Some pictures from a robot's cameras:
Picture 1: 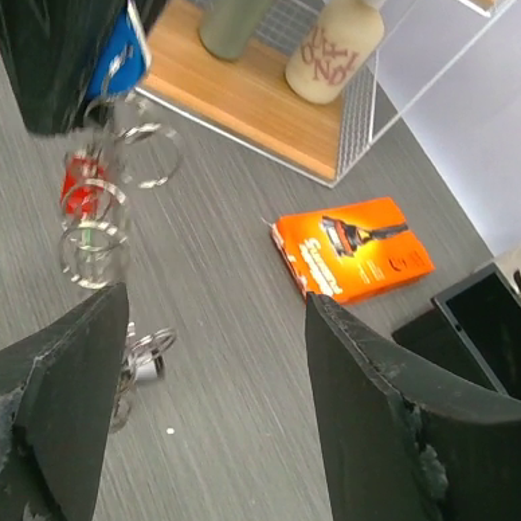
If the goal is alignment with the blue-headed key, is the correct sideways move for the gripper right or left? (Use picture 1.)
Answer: left
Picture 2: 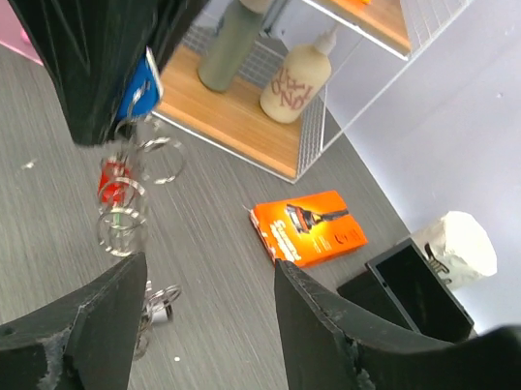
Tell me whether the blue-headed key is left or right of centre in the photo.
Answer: left
